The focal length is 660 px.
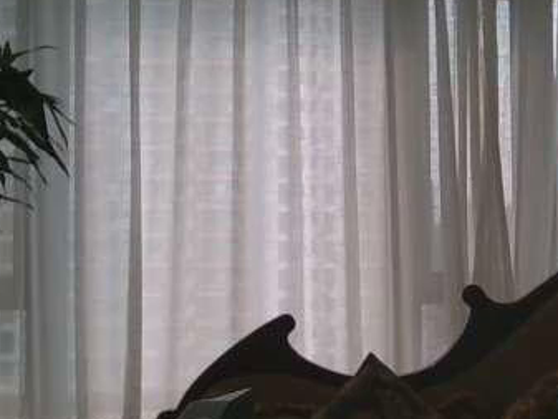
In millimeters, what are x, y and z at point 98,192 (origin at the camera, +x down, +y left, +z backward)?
(-56, 632, -2431)

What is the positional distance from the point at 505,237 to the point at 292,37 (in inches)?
43.62

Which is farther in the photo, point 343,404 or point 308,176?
point 308,176

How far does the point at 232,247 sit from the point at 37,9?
1.096 meters

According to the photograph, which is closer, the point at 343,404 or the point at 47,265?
the point at 343,404

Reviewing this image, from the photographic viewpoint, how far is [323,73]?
2.481 metres

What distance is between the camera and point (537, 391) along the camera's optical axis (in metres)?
1.580

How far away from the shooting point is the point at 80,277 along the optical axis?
7.872 feet

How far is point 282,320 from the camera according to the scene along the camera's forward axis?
5.983 ft

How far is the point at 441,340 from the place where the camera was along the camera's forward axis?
7.809 ft

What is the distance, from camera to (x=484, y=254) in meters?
2.408

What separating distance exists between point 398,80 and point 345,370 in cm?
111.3

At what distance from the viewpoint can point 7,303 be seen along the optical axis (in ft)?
7.927

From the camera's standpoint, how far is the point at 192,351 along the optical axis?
2373mm

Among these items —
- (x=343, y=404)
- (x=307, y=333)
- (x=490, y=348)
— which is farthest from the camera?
(x=307, y=333)

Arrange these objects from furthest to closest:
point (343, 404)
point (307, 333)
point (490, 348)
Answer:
point (307, 333) > point (490, 348) > point (343, 404)

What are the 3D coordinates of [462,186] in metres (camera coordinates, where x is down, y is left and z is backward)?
(-0.092, -0.708, -2.451)

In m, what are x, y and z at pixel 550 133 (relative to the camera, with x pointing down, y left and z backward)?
(-0.307, -1.073, -2.477)

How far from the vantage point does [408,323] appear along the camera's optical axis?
7.831 ft

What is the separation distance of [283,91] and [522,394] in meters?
1.391

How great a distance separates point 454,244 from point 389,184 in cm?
33.6

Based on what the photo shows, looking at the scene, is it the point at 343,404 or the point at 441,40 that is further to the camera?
the point at 441,40

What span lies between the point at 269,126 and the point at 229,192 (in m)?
0.286
